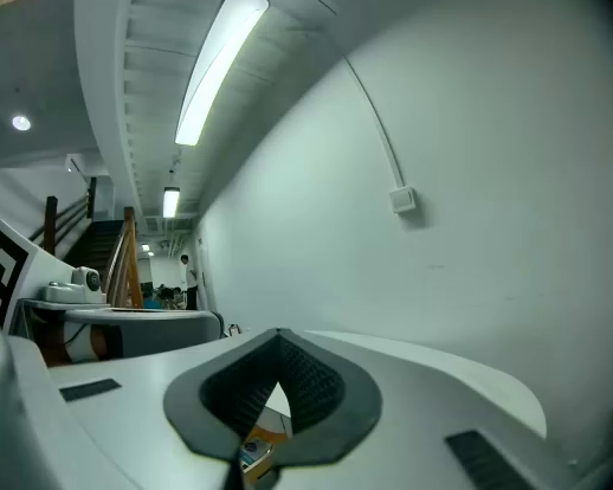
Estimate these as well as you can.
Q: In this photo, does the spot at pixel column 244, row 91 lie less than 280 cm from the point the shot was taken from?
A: Yes.
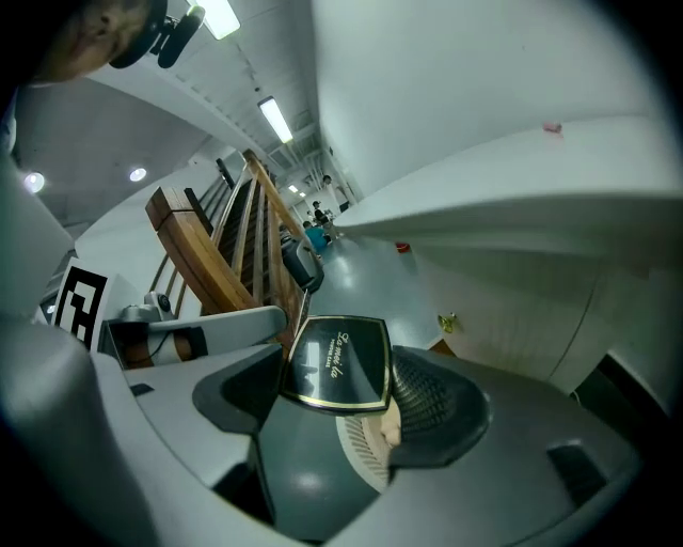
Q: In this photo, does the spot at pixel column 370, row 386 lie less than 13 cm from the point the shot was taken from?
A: Yes.
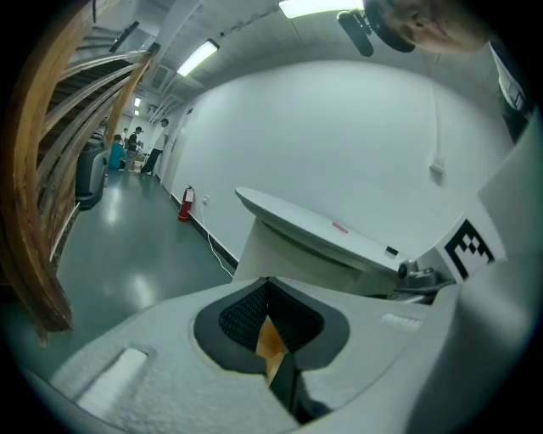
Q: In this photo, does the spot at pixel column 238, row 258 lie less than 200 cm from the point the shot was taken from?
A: Yes.
